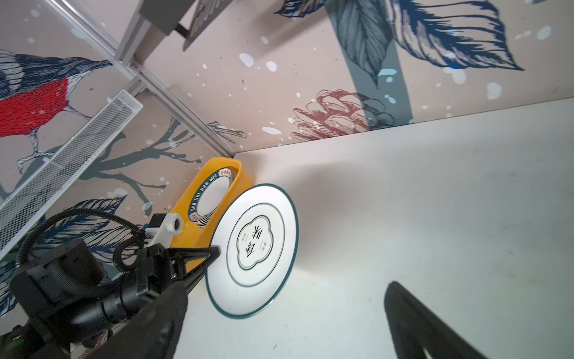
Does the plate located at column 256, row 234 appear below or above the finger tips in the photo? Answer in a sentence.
The plate located at column 256, row 234 appears above the finger tips in the photo.
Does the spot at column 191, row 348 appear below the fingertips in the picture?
Yes.
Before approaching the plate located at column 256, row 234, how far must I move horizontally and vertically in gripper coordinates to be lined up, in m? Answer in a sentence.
Move the gripper 0.043 metres to the left and 0.127 metres down.
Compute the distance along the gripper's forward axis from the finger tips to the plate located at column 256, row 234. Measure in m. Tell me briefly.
Approx. 0.178 metres.
